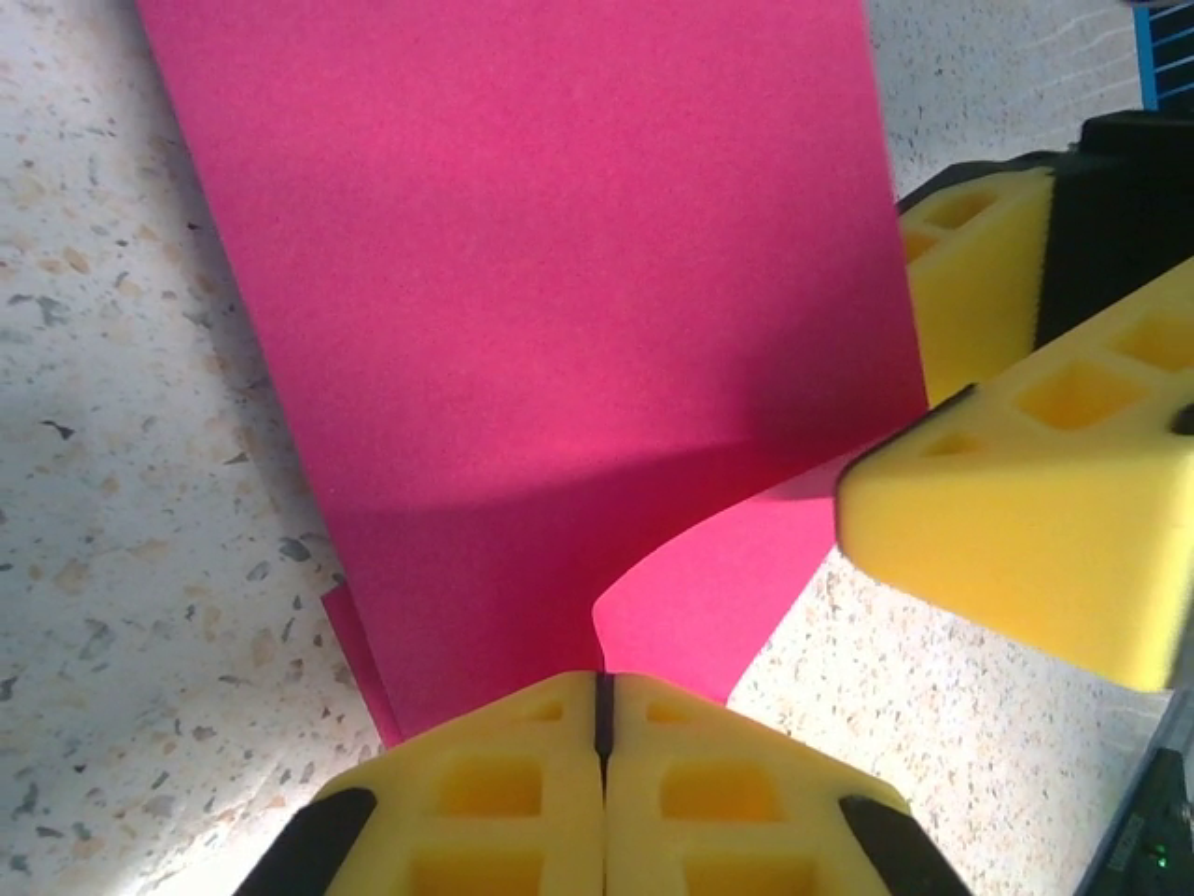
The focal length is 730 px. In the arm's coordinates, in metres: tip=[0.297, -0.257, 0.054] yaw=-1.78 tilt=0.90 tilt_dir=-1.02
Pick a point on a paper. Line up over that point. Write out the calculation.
Paper: pixel (541, 282)
Where the gripper would land: (481, 675)
Error right in the image ≈ -0.001 m
Error up in the image ≈ 0.060 m
Image right, in the arm's axes = (cos(yaw), sin(yaw)) = (cos(-1.78), sin(-1.78)) = (-0.208, -0.978)
Image up, in the arm's axes = (-sin(yaw), cos(yaw)) = (0.978, -0.208)
Move = error right * image right + error up * image up = -0.001 * (-0.208, -0.978) + 0.060 * (0.978, -0.208) = (0.059, -0.012) m
Goal = tip + move = (0.297, -0.257) + (0.059, -0.012) = (0.356, -0.269) m
Length of the move = sqrt(0.059^2 + (-0.012)^2) = 0.060 m
Lined up to begin with (within 0.02 m)? 0.060 >= 0.02, so no
